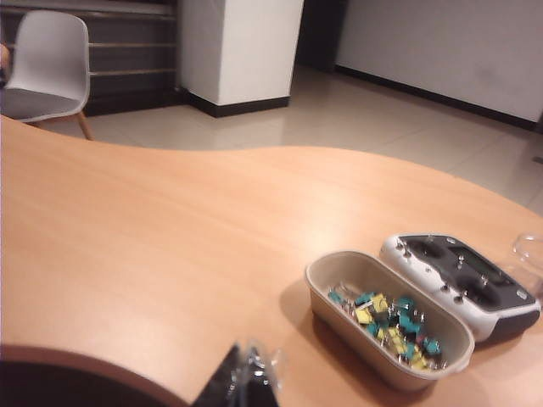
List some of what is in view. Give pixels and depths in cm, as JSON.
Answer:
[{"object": "beige moulded-pulp rectangular tray", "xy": [335, 279], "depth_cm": 49.5}]

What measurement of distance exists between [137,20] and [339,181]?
2707 mm

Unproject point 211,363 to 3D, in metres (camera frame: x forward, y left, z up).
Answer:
(0.381, 0.066, -0.157)

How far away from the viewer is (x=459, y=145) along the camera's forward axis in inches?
135.32

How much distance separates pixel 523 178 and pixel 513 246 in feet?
9.045

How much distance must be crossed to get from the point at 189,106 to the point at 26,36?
64.57 inches

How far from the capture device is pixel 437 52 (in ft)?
14.940

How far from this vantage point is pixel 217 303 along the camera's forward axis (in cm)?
45.1

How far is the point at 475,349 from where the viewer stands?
0.448 meters

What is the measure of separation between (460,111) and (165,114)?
3.391 metres

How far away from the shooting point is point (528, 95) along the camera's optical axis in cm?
413.2

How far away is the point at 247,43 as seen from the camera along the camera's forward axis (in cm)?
305.9

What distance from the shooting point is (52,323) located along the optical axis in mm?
392

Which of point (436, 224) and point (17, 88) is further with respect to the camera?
point (17, 88)

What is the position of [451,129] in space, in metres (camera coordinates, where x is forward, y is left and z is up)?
(3.834, -1.714, 0.748)

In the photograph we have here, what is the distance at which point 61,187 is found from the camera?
0.608 m

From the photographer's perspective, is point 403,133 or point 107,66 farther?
point 403,133

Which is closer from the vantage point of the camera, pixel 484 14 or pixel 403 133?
pixel 403 133
